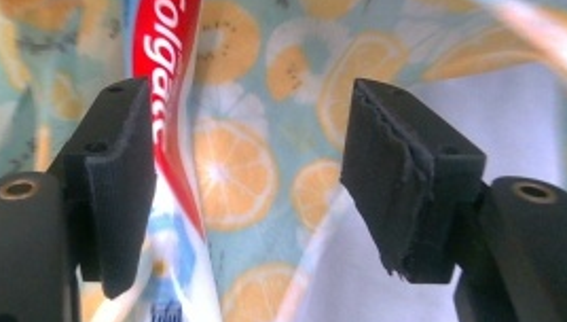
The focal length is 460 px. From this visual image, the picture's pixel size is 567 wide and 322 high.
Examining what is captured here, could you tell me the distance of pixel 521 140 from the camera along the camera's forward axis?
9.54 inches

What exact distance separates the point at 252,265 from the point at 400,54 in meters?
0.12

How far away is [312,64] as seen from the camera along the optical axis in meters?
0.22

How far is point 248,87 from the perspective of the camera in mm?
212

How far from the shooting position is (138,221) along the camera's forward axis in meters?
0.10

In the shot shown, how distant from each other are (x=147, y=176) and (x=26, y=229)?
0.04m

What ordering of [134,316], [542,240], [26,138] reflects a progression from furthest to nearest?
[26,138] > [134,316] > [542,240]

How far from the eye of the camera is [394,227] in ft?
0.30

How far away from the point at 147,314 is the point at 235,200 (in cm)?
6.1

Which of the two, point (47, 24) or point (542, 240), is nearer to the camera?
point (542, 240)

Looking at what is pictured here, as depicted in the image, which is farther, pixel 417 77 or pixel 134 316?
pixel 417 77

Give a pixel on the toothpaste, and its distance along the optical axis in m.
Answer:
(168, 64), 0.172 m

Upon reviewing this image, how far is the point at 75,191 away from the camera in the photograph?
7.9cm

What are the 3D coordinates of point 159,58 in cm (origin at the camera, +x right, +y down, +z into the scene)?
(-4.8, -3.9, 17.1)

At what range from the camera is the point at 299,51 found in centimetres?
21.9

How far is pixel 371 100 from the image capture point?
0.11 meters

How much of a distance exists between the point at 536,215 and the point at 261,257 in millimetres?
127

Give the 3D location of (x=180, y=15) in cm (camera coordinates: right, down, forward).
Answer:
(-4.1, -5.8, 18.0)
